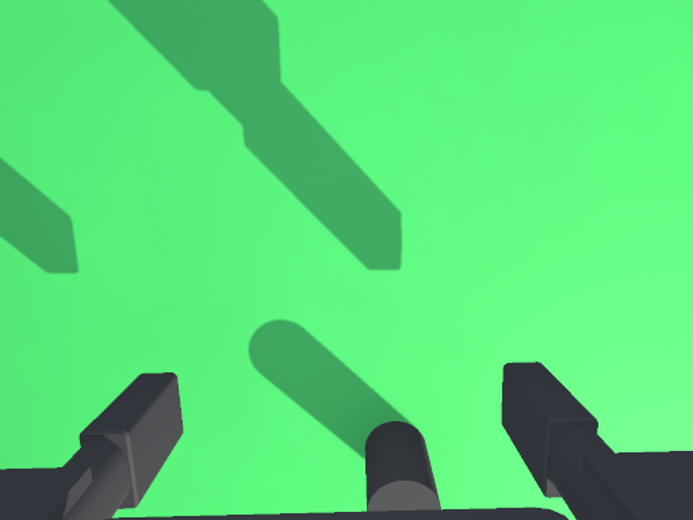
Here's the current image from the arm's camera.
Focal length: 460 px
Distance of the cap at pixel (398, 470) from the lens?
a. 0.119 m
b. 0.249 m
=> a
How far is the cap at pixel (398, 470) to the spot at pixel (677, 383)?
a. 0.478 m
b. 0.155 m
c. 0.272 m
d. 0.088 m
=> d
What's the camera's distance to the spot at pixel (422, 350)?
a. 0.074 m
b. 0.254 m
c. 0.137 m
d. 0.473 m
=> c
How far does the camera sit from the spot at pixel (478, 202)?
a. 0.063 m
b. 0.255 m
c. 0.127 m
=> c
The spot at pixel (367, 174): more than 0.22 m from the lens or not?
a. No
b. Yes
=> a
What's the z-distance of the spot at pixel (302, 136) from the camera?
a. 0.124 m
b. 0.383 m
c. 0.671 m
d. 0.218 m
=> a
